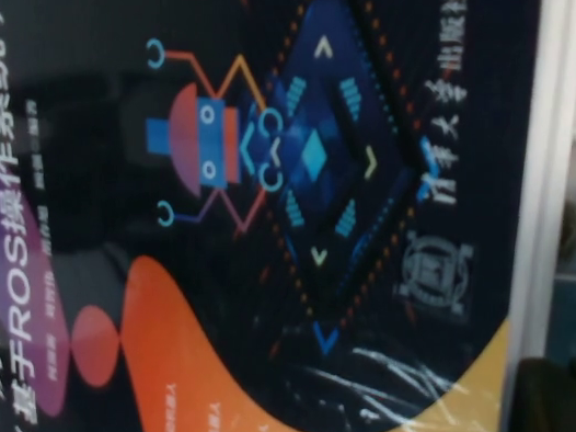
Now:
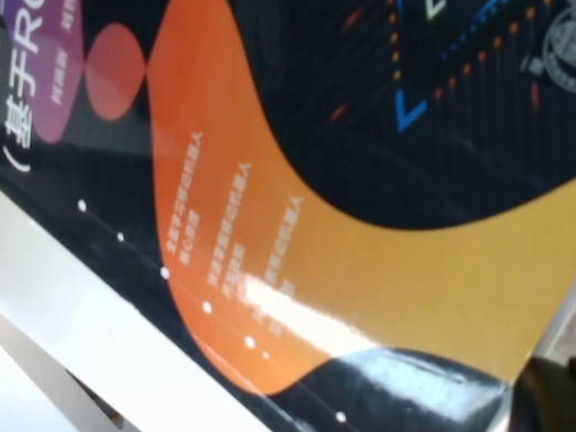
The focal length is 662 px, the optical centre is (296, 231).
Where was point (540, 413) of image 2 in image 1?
on the gripper
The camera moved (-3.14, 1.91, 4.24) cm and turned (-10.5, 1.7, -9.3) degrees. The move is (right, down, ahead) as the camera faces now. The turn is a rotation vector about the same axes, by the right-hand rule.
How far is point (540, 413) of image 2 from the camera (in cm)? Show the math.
Same point in image 1: it moves with the camera, so can't triangulate
Depth by eye ≈ 10.0 cm
